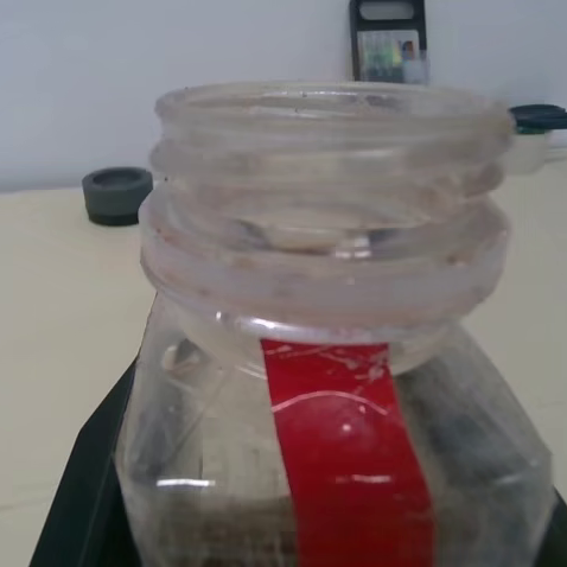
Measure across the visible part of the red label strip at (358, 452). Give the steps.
Physical size ≈ 1.9 cm
Endpoints: (285, 464), (410, 444)
Apparent size = sqrt((410 - 285)^2 + (464 - 444)^2) = 127 px
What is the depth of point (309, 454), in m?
0.07
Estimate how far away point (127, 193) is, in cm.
42.6
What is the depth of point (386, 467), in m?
0.07
